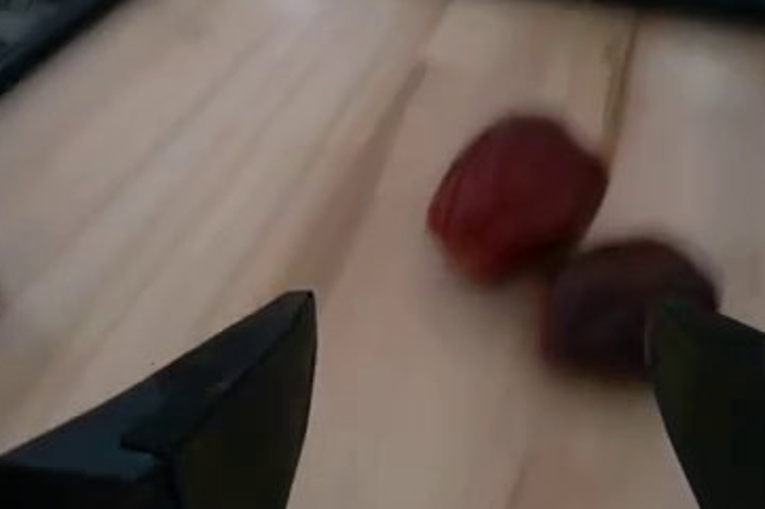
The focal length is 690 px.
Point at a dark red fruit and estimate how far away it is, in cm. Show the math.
Location: (516, 201)
Opposite edges: (459, 264), (571, 138)
Apparent size = √((571 − 459)² + (264 − 138)²) = 169 px
True size ≈ 8.2 cm
Depth = focal length × true size ÷ apparent size = 690 × 8.2 ÷ 169 = 33.5 cm
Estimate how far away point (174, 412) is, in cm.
6.6
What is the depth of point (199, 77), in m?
0.49
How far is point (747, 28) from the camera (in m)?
0.53
